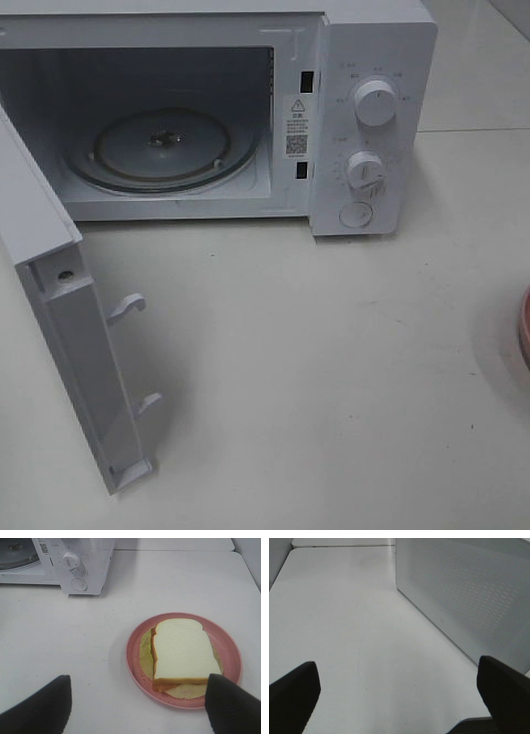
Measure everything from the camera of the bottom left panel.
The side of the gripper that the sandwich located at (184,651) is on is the right.
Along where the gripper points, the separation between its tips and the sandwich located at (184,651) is 0.236 m.
